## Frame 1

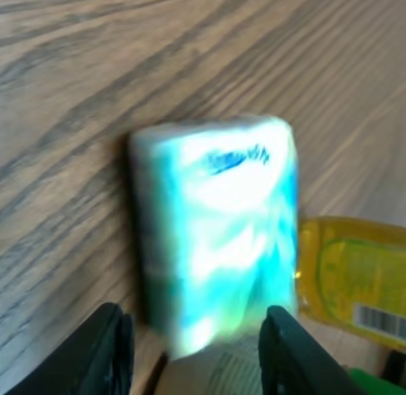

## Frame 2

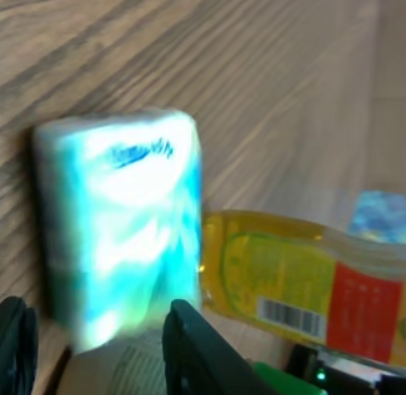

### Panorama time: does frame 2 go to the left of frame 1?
No.

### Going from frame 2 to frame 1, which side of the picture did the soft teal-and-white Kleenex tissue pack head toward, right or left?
Right.

